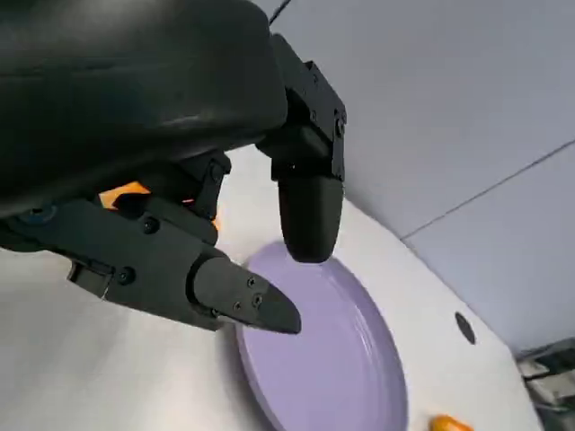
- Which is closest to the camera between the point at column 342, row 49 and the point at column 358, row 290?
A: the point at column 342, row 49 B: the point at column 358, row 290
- B: the point at column 358, row 290
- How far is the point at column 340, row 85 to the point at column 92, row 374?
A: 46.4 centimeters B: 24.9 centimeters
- A: 46.4 centimeters
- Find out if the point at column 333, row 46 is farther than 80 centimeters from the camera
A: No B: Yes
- A: No
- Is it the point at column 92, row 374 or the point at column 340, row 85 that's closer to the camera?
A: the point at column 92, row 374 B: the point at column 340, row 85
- A: the point at column 92, row 374
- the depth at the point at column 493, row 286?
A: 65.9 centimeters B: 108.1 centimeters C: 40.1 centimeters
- A: 65.9 centimeters
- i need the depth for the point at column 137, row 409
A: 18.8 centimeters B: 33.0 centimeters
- A: 18.8 centimeters
